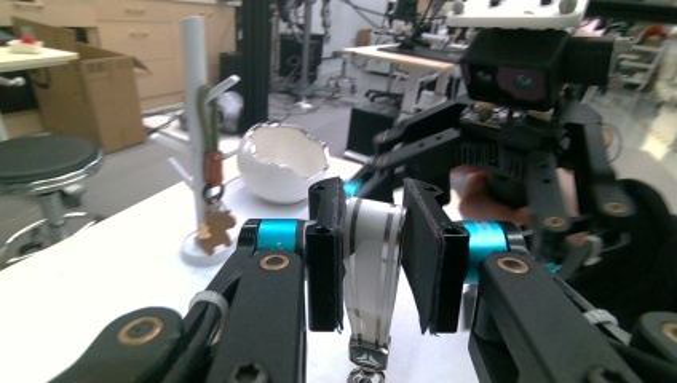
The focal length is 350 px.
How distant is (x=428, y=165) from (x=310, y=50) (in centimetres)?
403.8

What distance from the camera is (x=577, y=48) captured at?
0.159 m

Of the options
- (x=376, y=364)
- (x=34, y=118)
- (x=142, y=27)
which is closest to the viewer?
(x=376, y=364)

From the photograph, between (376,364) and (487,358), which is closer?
(487,358)

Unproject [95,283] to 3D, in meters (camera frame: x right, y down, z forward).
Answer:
(-0.255, 0.096, 0.359)

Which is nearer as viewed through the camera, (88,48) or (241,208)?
(241,208)

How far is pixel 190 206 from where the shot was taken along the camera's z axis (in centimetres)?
50.2

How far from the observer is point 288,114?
3.036 metres

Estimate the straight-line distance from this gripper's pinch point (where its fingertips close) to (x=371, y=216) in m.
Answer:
0.014

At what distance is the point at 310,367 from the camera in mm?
304

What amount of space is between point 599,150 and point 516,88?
47mm

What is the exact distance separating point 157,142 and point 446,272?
8.110 feet

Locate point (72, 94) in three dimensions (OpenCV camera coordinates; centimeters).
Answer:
(-145.0, -52.7, 187.2)

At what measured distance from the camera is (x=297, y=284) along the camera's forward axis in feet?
0.206

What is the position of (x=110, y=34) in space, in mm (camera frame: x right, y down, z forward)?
(-1539, -1063, 2322)

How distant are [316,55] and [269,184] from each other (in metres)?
3.866

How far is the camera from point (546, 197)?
145 mm

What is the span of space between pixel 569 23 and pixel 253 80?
1417mm

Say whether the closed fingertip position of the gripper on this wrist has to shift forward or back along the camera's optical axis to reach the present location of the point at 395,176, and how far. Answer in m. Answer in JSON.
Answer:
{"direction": "forward", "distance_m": 0.073}

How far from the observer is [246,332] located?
52 millimetres

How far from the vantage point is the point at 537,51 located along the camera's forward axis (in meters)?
0.156

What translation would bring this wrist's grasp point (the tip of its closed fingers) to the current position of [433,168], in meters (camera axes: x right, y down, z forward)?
(0.042, -0.020, 0.076)

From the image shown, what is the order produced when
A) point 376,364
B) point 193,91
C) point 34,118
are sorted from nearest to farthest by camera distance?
point 376,364
point 193,91
point 34,118

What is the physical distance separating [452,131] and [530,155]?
0.043 m

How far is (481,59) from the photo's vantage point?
6.77 inches

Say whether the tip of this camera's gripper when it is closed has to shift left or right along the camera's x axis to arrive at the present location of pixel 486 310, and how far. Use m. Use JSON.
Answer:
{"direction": "right", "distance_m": 0.021}
